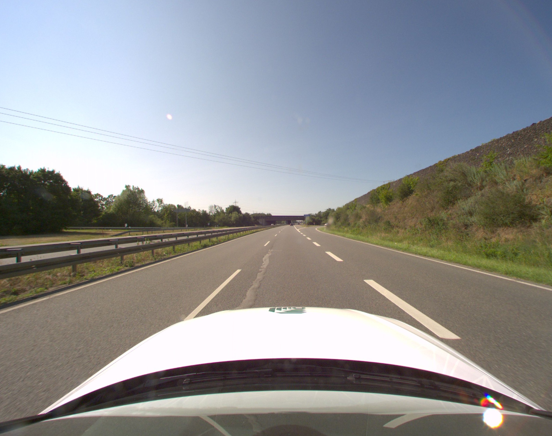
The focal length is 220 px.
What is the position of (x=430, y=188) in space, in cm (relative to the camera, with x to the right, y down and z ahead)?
(1431, -264, 2032)

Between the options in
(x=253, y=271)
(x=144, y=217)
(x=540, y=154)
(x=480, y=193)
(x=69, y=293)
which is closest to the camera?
(x=69, y=293)

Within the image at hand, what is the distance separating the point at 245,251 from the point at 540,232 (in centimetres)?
1311

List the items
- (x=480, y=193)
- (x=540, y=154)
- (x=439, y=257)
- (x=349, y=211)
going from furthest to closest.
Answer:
(x=349, y=211), (x=480, y=193), (x=540, y=154), (x=439, y=257)

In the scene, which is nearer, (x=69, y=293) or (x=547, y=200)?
(x=69, y=293)

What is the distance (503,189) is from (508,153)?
4196mm

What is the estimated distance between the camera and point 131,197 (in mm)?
65316

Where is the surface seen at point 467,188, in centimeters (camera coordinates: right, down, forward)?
(1377, -205, 1566)

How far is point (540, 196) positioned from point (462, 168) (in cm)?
639

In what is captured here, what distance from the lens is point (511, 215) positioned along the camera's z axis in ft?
33.3

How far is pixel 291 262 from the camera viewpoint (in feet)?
28.4

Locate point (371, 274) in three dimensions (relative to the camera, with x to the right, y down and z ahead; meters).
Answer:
(2.82, 1.65, 6.50)

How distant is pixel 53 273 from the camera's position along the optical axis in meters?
6.84

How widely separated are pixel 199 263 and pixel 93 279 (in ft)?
10.4

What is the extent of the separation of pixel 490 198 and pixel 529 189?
2188mm

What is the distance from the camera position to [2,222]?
99.2 feet

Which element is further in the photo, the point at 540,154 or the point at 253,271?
the point at 540,154

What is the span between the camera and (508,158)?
14.6 meters

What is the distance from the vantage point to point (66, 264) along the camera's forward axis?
649cm

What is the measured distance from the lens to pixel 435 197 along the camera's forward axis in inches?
682

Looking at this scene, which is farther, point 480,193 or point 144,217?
point 144,217

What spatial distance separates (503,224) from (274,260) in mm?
11539

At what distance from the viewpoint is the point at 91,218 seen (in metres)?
62.1
